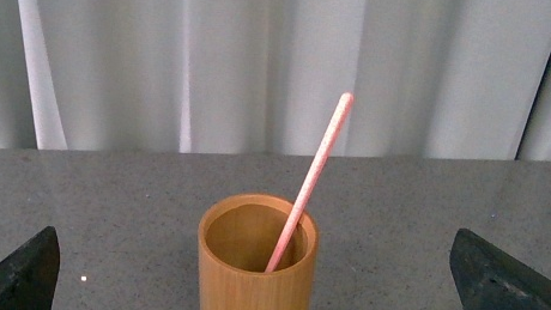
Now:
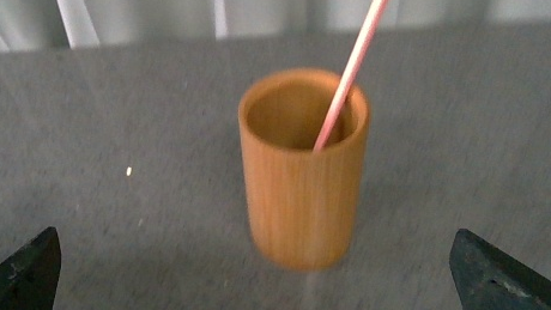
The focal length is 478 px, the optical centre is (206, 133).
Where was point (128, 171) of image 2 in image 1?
[83, 279]
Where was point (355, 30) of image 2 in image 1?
[308, 156]
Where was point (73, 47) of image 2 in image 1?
[41, 148]
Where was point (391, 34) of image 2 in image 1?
[340, 163]
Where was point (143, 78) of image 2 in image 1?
[106, 185]
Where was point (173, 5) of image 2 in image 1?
[141, 118]
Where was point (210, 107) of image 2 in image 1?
[169, 219]
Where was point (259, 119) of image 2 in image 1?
[216, 238]
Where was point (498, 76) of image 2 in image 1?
[435, 208]
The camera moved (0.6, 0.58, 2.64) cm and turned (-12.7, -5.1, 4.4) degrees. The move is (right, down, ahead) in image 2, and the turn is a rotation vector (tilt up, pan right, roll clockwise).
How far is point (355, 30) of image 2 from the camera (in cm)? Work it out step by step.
Same point in image 1: (308, 156)
Lens distortion: small
Corrected for the turn = (308, 156) rotated by (12.7, 5.1, -4.4) degrees = (353, 39)
Shift in y = 39 - 30 = 9 px, too small to triangulate
Estimated depth ≈ 58.7 cm
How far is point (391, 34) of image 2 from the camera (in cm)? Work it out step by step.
Same point in image 1: (340, 163)
Lens distortion: small
Corrected for the turn = (340, 163) rotated by (12.7, 5.1, -4.4) degrees = (387, 43)
Shift in y = 43 - 34 = 9 px, too small to triangulate
Estimated depth ≈ 56.8 cm
